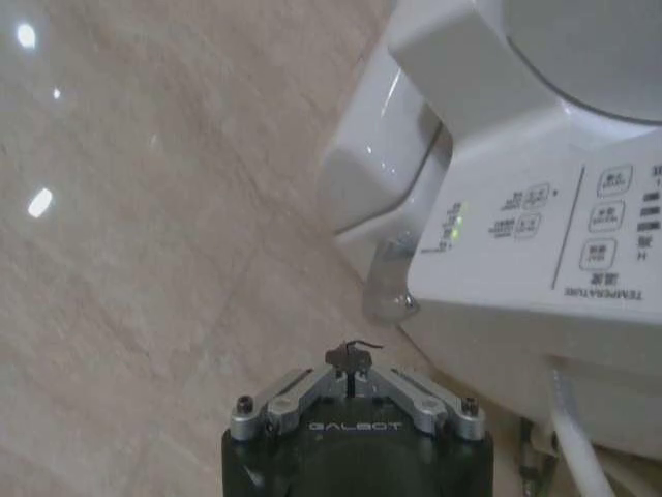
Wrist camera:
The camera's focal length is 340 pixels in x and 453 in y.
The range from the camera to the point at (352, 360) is 17 centimetres.
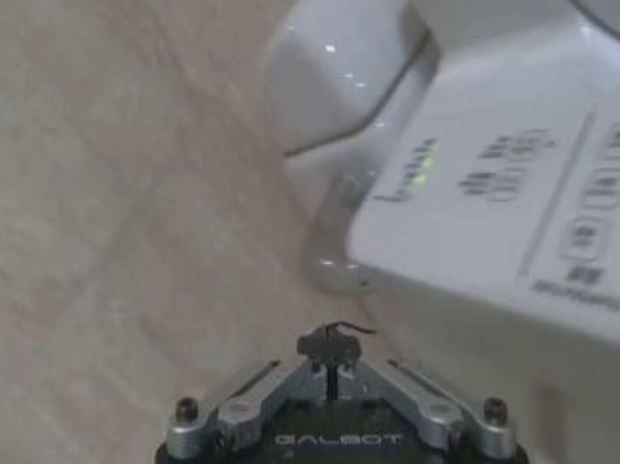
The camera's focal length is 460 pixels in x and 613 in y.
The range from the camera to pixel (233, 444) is 12 centimetres.
